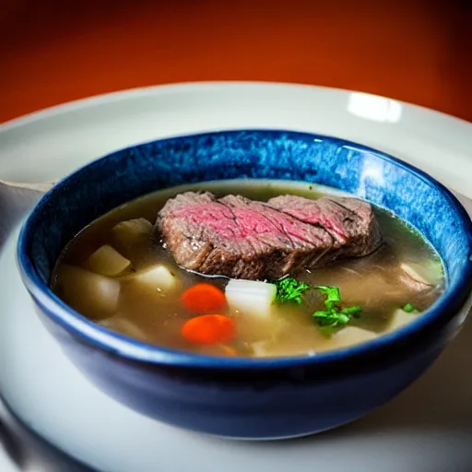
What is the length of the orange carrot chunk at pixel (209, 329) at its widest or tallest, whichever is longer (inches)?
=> 0.7
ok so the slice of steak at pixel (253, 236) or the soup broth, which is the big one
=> soup broth
